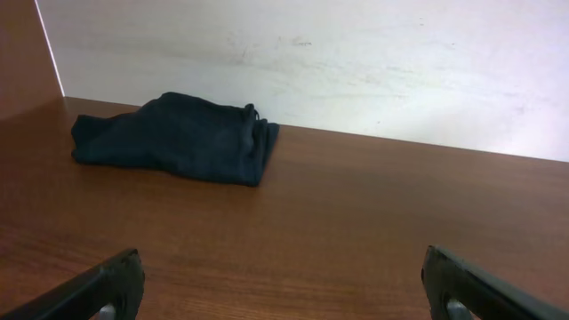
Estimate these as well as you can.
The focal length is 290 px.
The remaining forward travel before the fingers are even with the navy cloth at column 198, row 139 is 35.2 cm.
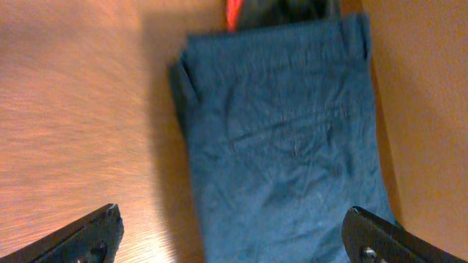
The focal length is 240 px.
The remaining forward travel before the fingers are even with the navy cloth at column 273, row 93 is 16.9 cm.
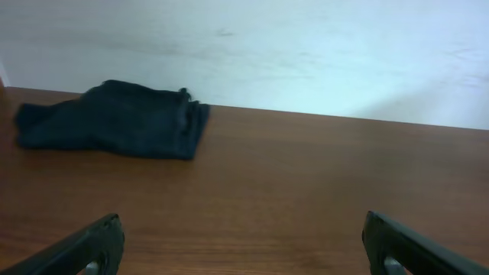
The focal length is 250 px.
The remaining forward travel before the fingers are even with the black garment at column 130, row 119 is 33.7 cm.
